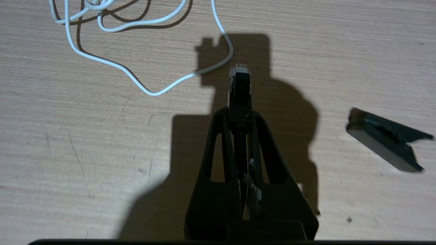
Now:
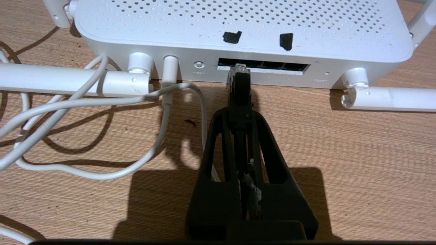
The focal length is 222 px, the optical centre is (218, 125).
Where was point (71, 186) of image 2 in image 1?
[134, 41]
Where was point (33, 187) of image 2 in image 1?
[113, 42]
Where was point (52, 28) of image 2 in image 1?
out of view
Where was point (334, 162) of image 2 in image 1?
[305, 19]
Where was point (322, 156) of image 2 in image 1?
[296, 15]
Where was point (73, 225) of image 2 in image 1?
[140, 61]
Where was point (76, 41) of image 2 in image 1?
out of view
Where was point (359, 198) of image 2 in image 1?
[320, 41]
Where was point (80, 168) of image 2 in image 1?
[137, 30]
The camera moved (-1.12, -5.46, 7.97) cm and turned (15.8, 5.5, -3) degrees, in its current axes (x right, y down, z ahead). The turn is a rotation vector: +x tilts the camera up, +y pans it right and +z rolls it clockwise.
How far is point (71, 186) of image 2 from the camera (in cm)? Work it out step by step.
Same point in image 1: (134, 41)
Lens distortion: small
Corrected for the turn = (134, 41) rotated by (-15.8, -5.5, 3) degrees = (118, 99)
Parallax in y = 99 − 186 = -87 px
Pixels from centre = 99 − 125 = -26 px
Depth = (focal length × move down − pixels from centre × move ahead) ÷ parallax = (222 × (-5.46) − (-26) × 7.97) ÷ (-87) = (-1212.12 − (-207.22)) ÷ (-87) = -1004.9 ÷ (-87) = 11.6 cm
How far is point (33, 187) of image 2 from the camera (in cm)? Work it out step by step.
Same point in image 1: (113, 42)
Lens distortion: small
Corrected for the turn = (113, 42) rotated by (-15.8, -5.5, 3) degrees = (97, 99)
Parallax in y = 99 − 187 = -88 px
Pixels from centre = 99 − 125 = -26 px
Depth = (focal length × move down − pixels from centre × move ahead) ÷ parallax = (222 × (-5.46) − (-26) × 7.97) ÷ (-88) = (-1212.12 − (-207.22)) ÷ (-88) = -1004.9 ÷ (-88) = 11.4 cm
